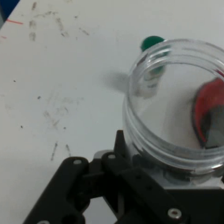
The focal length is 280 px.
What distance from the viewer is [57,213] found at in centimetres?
10.5

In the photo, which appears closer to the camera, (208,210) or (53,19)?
(208,210)

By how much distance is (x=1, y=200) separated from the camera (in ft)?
1.196

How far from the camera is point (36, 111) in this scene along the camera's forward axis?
16.97 inches

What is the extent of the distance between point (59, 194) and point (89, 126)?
0.991 feet

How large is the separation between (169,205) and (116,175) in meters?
0.033

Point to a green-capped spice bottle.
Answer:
(151, 44)

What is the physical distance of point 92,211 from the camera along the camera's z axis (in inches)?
14.02

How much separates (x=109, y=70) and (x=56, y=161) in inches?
6.91

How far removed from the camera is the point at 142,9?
0.548 meters

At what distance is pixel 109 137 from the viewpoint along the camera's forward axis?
1.343 ft

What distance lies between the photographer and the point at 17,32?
51.4cm

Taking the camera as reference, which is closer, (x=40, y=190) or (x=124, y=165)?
(x=124, y=165)

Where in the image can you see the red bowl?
(220, 116)

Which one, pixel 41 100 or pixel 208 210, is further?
pixel 41 100

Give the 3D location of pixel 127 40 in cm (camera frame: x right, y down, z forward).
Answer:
(2.7, -12.8, 50.6)

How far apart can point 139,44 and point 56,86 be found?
6.46 inches

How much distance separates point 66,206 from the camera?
10.8cm

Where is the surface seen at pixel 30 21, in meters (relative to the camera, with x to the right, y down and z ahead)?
(-0.149, -0.167, 0.529)
